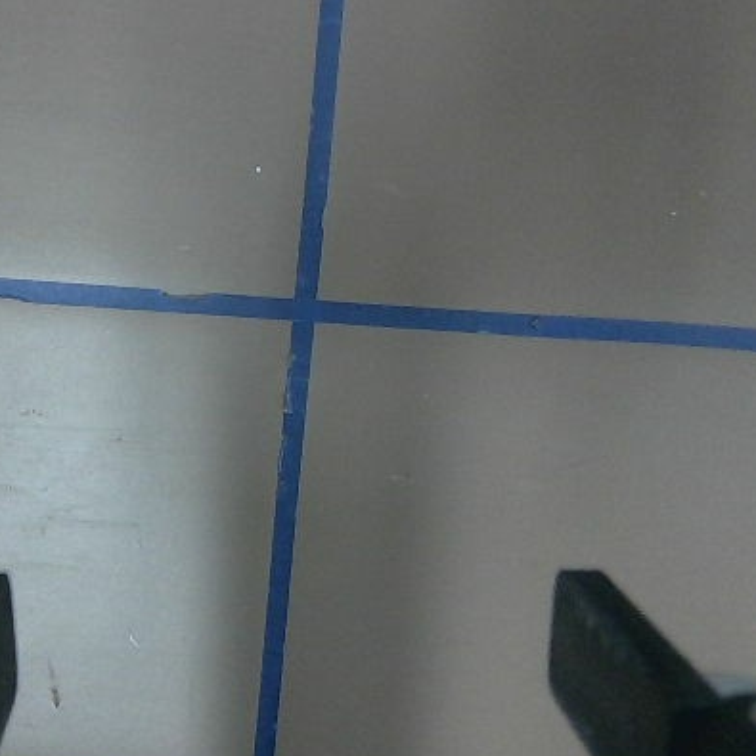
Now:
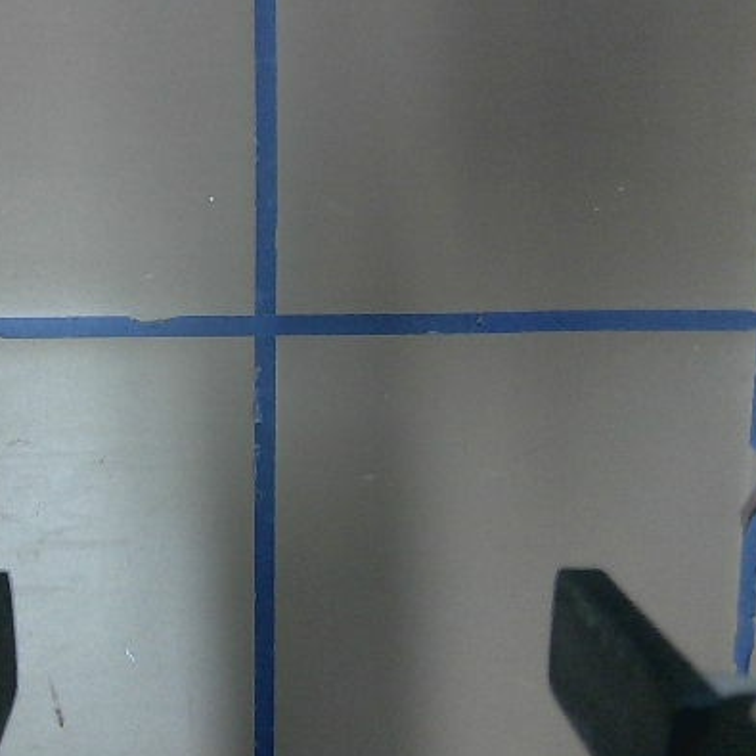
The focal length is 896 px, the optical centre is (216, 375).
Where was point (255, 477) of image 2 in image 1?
[279, 469]
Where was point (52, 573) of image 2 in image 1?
[58, 550]
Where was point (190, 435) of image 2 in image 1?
[214, 419]
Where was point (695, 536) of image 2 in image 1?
[736, 567]
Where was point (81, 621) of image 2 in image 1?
[85, 602]
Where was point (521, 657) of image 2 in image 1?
[540, 675]
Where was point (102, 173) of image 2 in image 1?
[142, 131]
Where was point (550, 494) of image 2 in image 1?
[588, 511]
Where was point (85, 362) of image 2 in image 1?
[108, 334]
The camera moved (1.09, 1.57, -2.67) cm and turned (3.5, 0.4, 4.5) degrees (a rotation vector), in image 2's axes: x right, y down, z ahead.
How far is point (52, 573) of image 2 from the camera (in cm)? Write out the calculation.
Match in image 1: (58, 550)
Lens distortion: small
With the camera's turn undone = (58, 550) rotated by (-3.5, -0.4, -4.5) degrees = (66, 620)
Disparity in y = 620 - 573 = 47 px
Pixels from centre = 620 - 375 = 245 px
Depth = (focal length * move down - pixels from centre * move ahead) / disparity = (896 * 1.57 - 245 * (-2.67)) / 47 = (1406.72 - (-654.15)) / 47 = 2060.87 / 47 = 43.8 cm
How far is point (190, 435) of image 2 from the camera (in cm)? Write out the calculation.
Match in image 1: (214, 419)
Lens distortion: small
With the camera's turn undone = (214, 419) rotated by (-3.5, -0.4, -4.5) degrees = (213, 474)
Disparity in y = 474 - 435 = 39 px
Pixels from centre = 474 - 375 = 99 px
Depth = (focal length * move down - pixels from centre * move ahead) / disparity = (896 * 1.57 - 99 * (-2.67)) / 39 = (1406.72 - (-264.33)) / 39 = 1671.05 / 39 = 42.8 cm
